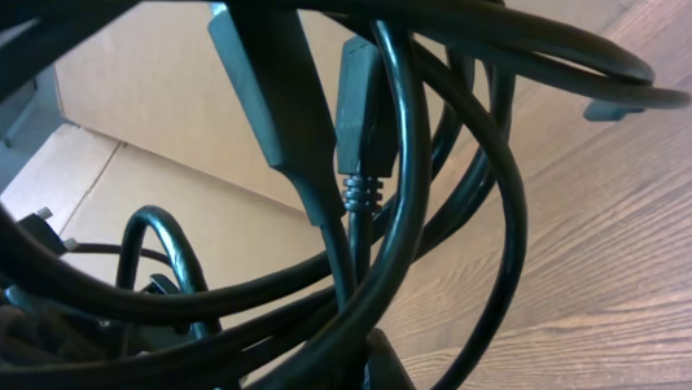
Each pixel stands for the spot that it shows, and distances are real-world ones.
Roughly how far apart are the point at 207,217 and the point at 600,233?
0.89m

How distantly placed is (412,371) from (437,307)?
0.11m

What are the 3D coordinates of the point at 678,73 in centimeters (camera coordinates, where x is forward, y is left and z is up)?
(43.1, -35.4, 13.0)

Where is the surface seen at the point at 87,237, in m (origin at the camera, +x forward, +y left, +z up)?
(0.952, 0.575, -0.095)

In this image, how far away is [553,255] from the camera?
0.50 meters

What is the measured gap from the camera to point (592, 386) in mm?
402

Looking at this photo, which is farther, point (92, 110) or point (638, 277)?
point (92, 110)

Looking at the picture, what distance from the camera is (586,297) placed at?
17.43 inches

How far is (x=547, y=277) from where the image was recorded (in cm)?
50.0

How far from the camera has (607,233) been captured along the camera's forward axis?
0.45 metres

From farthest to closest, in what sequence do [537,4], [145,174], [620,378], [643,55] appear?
[145,174] > [537,4] > [643,55] > [620,378]

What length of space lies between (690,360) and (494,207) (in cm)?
33.7

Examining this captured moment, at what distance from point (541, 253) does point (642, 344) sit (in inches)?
6.48

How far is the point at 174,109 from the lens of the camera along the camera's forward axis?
0.90 m

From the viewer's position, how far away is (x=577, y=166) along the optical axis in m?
0.52

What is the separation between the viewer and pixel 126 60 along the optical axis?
812 mm

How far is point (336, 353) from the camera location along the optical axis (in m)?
0.08

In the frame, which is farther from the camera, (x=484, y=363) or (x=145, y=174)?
(x=145, y=174)

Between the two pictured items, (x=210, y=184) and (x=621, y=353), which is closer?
(x=621, y=353)

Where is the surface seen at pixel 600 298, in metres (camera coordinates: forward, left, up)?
(0.426, -0.265, -0.108)

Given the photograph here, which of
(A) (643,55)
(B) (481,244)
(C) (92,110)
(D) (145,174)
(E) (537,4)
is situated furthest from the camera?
(D) (145,174)

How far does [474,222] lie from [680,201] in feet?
1.04

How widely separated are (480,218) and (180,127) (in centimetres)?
67.0
